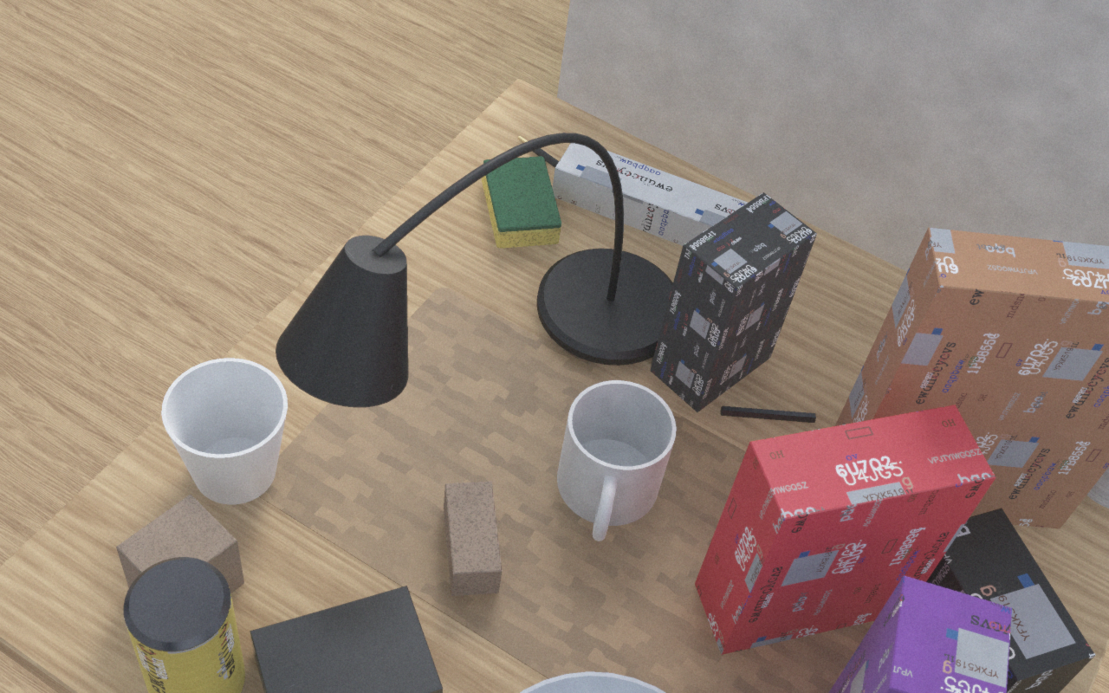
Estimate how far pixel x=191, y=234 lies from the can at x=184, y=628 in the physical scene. 1.71 metres
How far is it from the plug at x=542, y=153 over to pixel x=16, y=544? 1.19 metres
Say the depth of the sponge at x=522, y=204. 1.21 metres
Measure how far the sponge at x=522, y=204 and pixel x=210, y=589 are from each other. 0.51 metres
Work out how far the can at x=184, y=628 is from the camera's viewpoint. 0.82 metres
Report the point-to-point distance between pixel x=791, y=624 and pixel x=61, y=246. 1.81 metres
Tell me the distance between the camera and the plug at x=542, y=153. 1.29 metres
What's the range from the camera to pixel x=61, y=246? 2.38 metres
